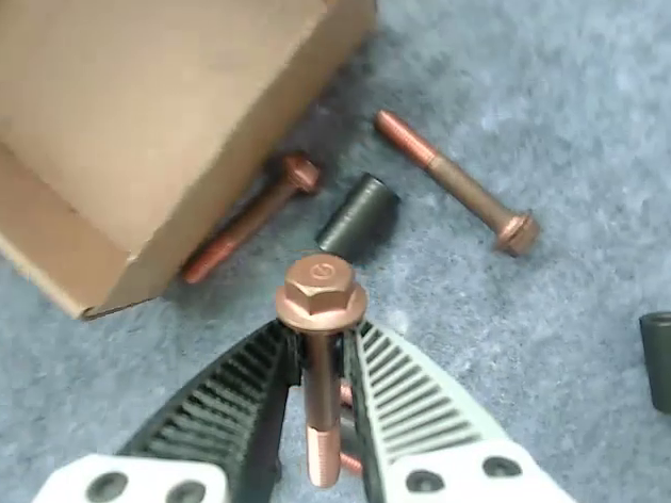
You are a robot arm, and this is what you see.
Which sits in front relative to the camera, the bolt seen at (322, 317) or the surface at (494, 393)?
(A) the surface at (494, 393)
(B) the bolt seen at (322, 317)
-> B
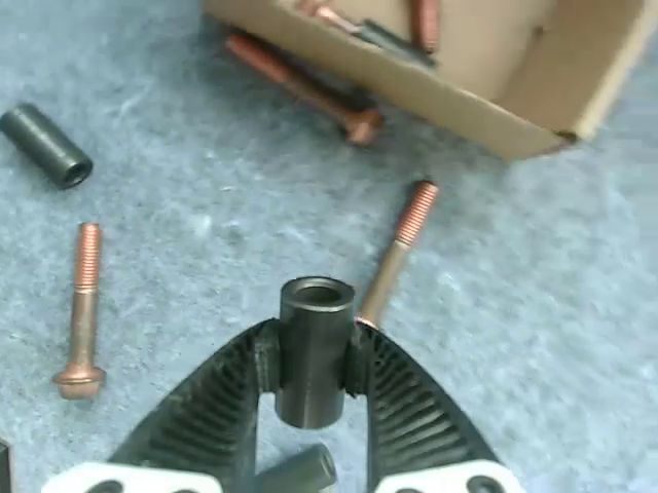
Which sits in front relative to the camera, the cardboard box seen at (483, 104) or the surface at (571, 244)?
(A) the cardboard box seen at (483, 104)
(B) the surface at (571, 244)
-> A
